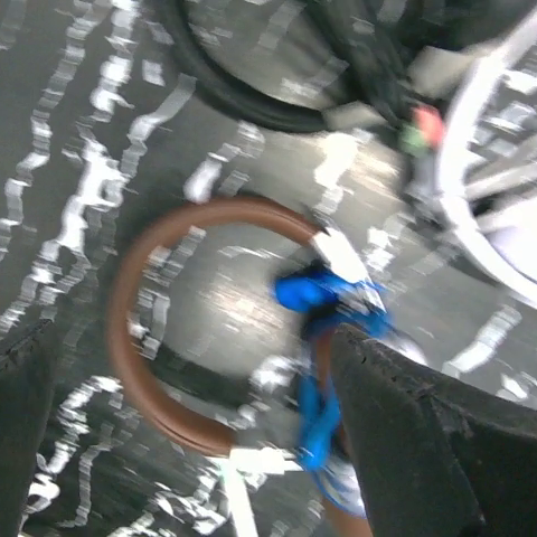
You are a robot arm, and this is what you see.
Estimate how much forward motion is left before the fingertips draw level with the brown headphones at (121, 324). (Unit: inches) 2.6 inches
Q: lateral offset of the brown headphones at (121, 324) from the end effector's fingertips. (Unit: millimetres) 41 millimetres to the left
